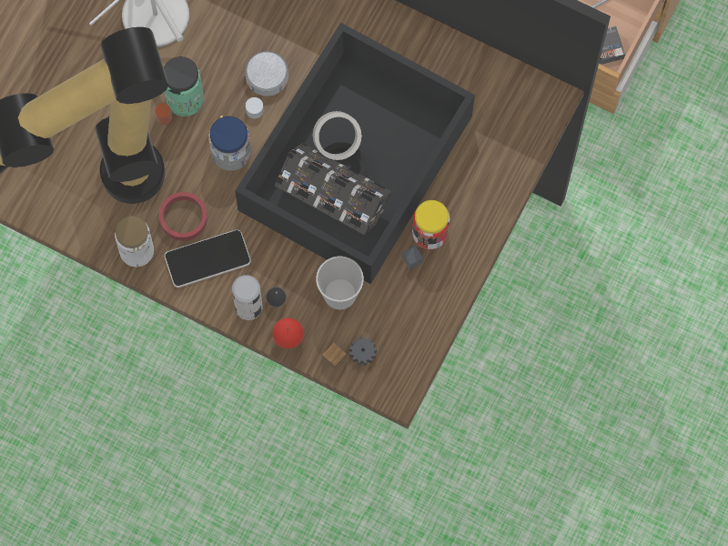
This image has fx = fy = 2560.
### Can you tell how far the box at (x=332, y=188) is from the camera? Use centimeters. Reply in plain English.
It's 489 cm away.

### Quick one: depth of the jar at (x=229, y=143)? Use centimeters. Reply in plain English.
About 491 cm from the camera.

### In this photo, does the spot at (x=271, y=150) lie less than 200 cm from the point the shot was taken from? (yes/no)
no

